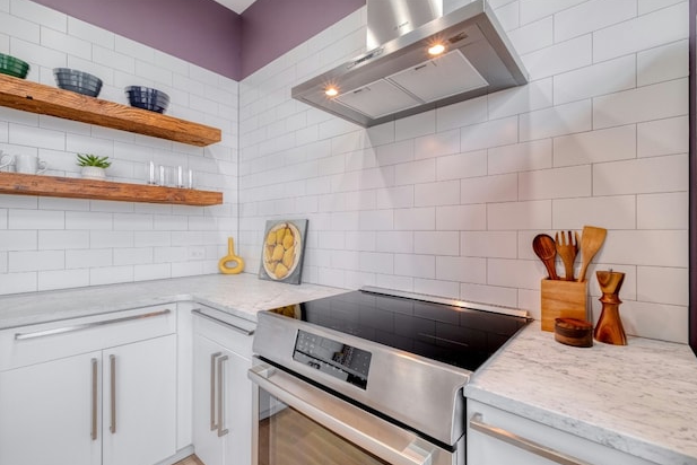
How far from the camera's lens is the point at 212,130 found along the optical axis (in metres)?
2.09

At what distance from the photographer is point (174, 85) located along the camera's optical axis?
7.22ft

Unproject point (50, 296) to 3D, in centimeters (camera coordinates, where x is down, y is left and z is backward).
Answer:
(32, 149, -155)

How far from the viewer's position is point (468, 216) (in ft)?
4.30

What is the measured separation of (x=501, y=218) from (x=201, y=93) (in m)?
2.24

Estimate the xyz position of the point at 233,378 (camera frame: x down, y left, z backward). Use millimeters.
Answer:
(621, 490, -1332)

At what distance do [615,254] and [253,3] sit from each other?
8.93ft

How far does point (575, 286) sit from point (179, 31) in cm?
274

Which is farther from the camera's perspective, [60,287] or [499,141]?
[60,287]

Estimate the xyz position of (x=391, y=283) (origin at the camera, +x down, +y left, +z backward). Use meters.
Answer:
(0.25, -0.21, -1.55)

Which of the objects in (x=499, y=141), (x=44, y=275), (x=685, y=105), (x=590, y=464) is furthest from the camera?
(x=44, y=275)

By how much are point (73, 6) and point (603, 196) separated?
9.04ft

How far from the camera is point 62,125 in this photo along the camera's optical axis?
1731mm

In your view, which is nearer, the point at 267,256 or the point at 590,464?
the point at 590,464

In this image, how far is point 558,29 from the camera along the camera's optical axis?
44.5 inches

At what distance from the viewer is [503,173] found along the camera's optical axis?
4.04ft

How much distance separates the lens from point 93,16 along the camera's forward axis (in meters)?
1.85

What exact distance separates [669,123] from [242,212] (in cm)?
235

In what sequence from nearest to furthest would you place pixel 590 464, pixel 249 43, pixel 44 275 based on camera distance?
pixel 590 464, pixel 44 275, pixel 249 43

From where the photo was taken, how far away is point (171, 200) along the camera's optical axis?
191 centimetres

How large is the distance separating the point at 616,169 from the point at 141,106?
2294 millimetres

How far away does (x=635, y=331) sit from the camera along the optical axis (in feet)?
3.21

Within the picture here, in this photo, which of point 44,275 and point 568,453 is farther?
point 44,275
